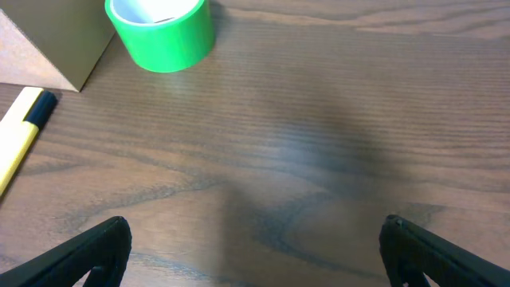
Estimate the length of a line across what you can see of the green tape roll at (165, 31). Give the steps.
Actual span: about 8.2 cm
Opposite edges: (120, 36), (213, 36)
Span in the image = 213 - 120 = 93 px
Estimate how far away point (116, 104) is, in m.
0.229
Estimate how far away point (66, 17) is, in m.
0.210
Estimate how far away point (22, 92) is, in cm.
22.2
